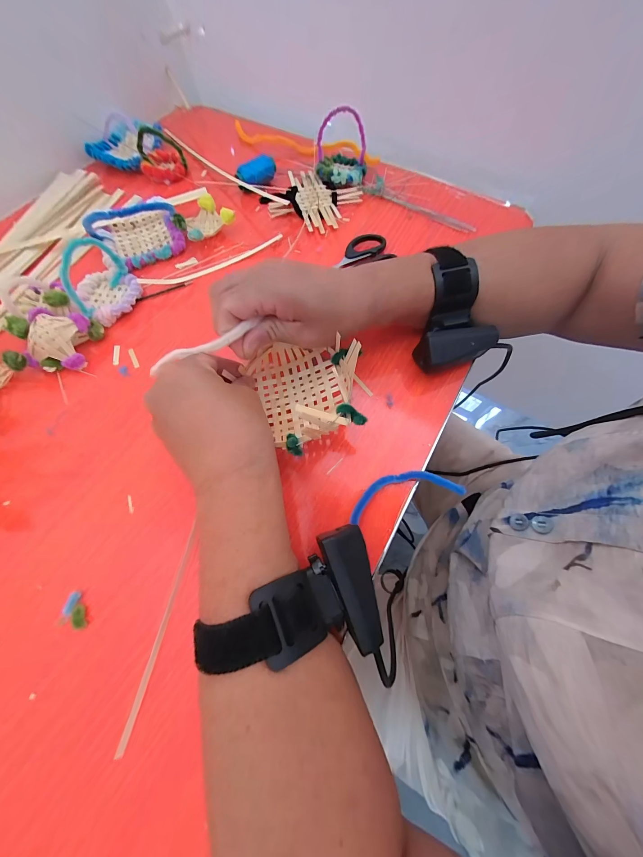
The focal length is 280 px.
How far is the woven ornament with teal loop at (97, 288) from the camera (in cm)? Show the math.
Edges: (68, 242), (123, 315)
True size ≈ 9.2 cm
Size in pixels = √((123 − 68)² + (315 − 242)²) = 91 px
Depth = focal length × true size / size in pixels = 280 × 9.2 / 91 = 28.3 cm
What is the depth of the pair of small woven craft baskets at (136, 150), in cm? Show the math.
Edges: (86, 142), (186, 175)
True size ≈ 14.6 cm
Size in pixels = √((186 − 86)² + (175 − 142)²) = 105 px
Depth = focal length × true size / size in pixels = 280 × 14.6 / 105 = 38.9 cm
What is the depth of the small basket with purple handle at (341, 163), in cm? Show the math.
Edges: (340, 105), (340, 187)
True size ≈ 10.6 cm
Size in pixels = 187 − 105 = 82 px
Depth = focal length × true size / size in pixels = 280 × 10.6 / 82 = 36.2 cm
